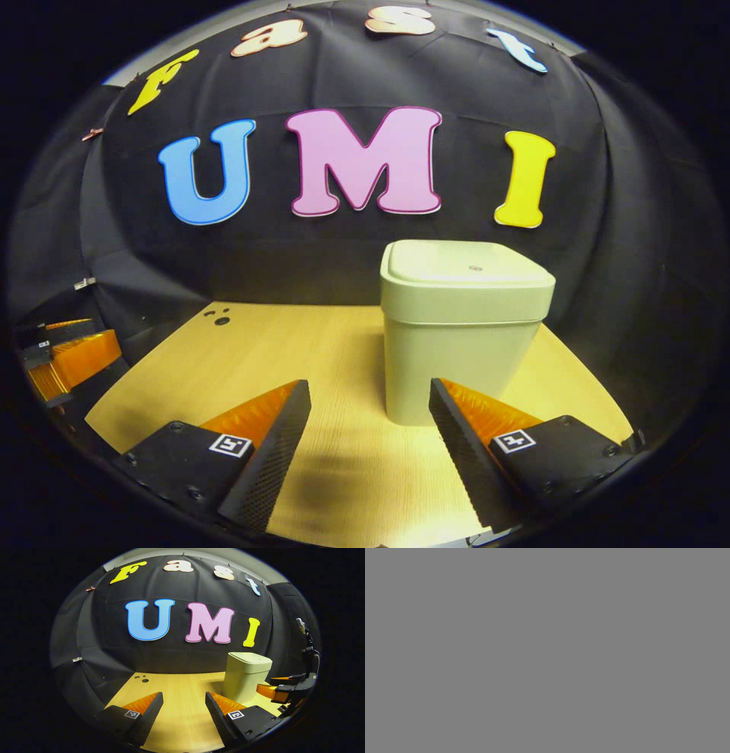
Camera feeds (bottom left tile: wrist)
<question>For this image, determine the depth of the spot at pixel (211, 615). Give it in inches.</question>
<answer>22.6 in</answer>
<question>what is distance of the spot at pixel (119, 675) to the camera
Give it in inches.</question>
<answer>25.2 in</answer>
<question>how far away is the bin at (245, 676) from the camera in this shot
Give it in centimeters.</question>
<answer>30.1 cm</answer>
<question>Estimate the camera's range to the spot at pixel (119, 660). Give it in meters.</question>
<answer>0.615 m</answer>
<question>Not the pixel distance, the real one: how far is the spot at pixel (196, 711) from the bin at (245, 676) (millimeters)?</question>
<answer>299 mm</answer>
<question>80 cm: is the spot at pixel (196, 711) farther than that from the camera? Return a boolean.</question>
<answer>false</answer>
